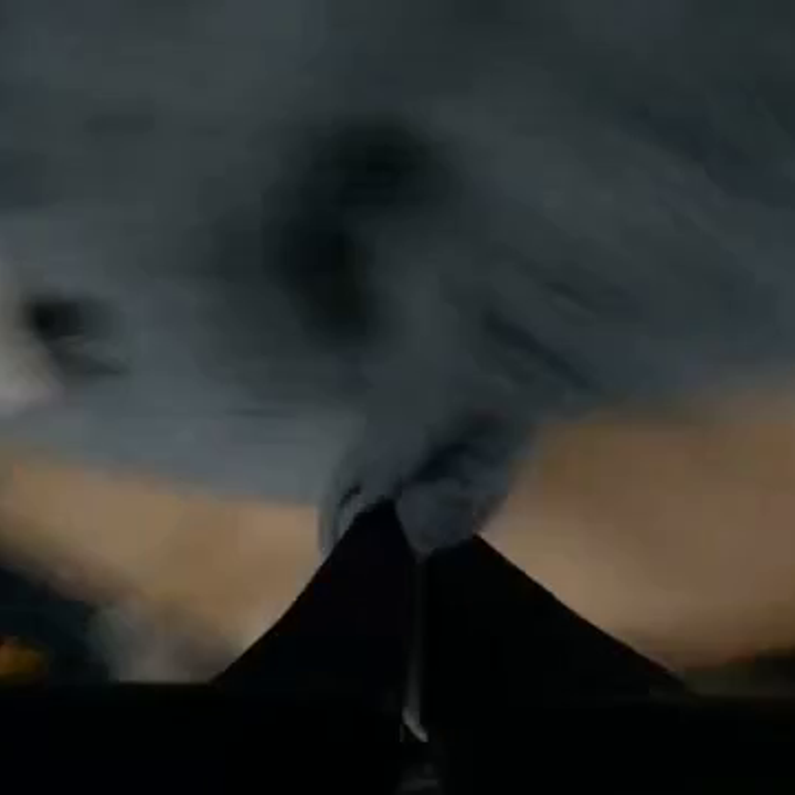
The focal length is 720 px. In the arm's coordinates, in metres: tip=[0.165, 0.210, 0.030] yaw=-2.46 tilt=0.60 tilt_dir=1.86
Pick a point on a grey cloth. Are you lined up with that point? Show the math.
Grey cloth: pixel (411, 213)
Going straight down, the gripper lands at: (440, 371)
Gap right in the image ≈ -0.009 m
Gap up in the image ≈ 0.032 m
Image right, in the arm's axes = (cos(yaw), sin(yaw)) = (cos(-2.46), sin(-2.46)) = (-0.777, -0.630)
Image up, in the arm's axes = (-sin(yaw), cos(yaw)) = (0.630, -0.777)
Move = gap right × image right + gap up × image up = -0.009 × (-0.777, -0.630) + 0.032 × (0.630, -0.777) = (0.027, -0.019) m
Goal = tip + move = (0.165, 0.210) + (0.027, -0.019) = (0.192, 0.191) m
Distance to move = √(0.027² + (-0.019)²) = 0.033 m
Lined up (within 0.02 m)? 0.033 ≥ 0.02, so no
